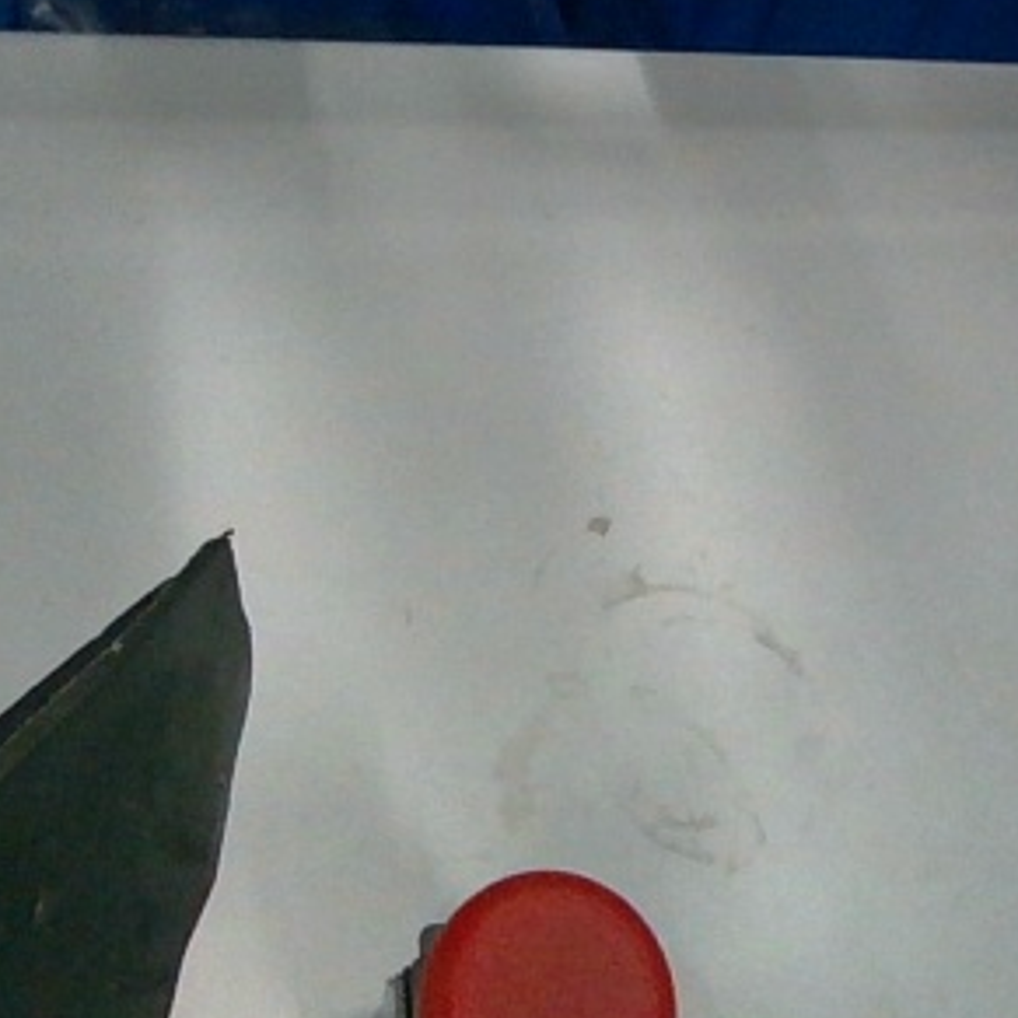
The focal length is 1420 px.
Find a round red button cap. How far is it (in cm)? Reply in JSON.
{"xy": [543, 998], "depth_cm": 20.6}
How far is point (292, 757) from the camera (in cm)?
29.3
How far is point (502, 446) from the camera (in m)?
0.36
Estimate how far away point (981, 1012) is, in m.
0.30
